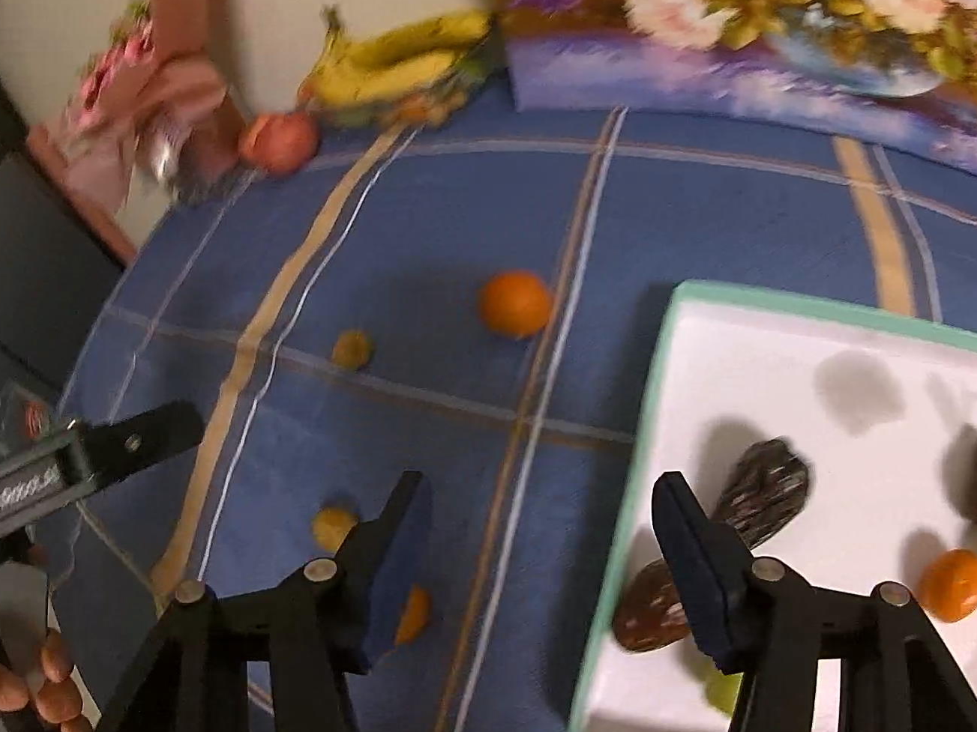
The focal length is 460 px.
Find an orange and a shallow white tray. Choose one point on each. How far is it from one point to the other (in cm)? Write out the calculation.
Orange: pixel (513, 303), depth ~ 23.9 cm
Shallow white tray: pixel (884, 401), depth ~ 19.8 cm
Difference in the image plane ~ 20.8 cm
Depth difference = 23.9 - 19.8 = 4.1 cm
Straight-line distance = sqrt(difference in the image plane**2 + depth difference**2) = sqrt(20.8**2 + 4.1**2) = 21.2 cm
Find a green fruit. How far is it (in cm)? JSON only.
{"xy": [721, 688], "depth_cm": 13.4}
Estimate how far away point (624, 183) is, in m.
0.31
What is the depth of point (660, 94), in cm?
33.9
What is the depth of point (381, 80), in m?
0.37
